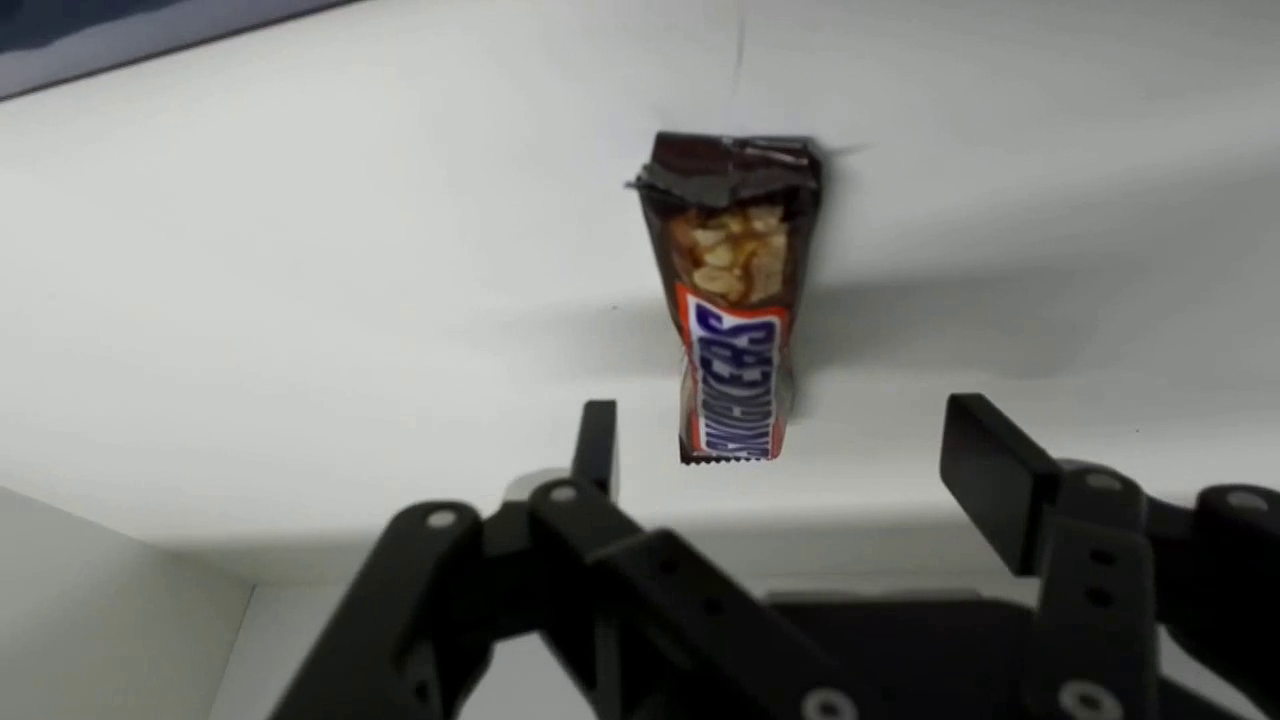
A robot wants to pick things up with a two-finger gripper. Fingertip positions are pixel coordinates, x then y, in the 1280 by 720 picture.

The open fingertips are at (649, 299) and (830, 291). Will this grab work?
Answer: Yes

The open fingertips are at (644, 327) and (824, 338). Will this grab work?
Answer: Yes

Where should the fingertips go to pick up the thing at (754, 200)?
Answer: [[637, 320], [833, 316]]

